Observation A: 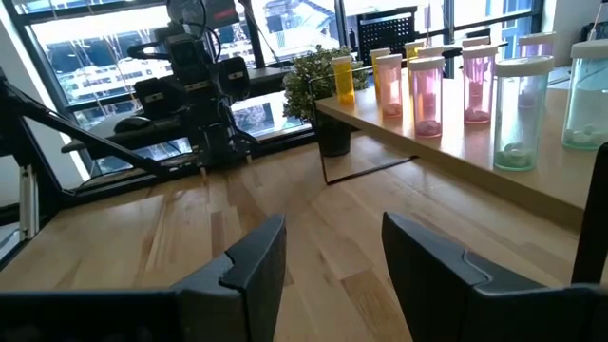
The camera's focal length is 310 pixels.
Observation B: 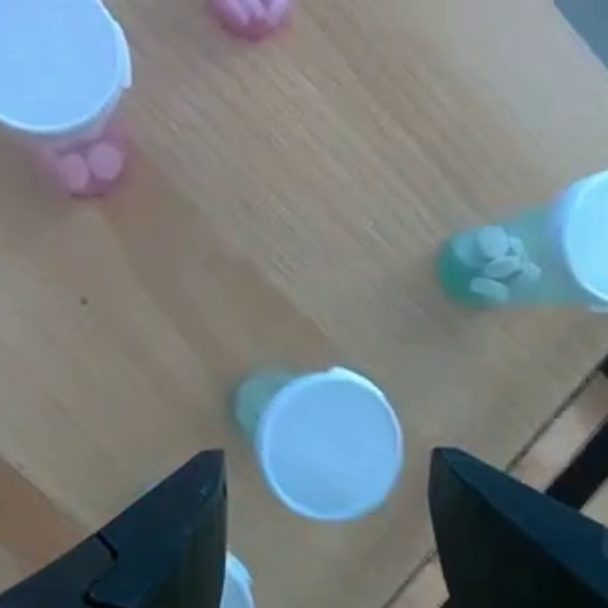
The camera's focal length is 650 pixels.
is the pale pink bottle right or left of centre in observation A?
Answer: right
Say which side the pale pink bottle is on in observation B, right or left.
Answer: left
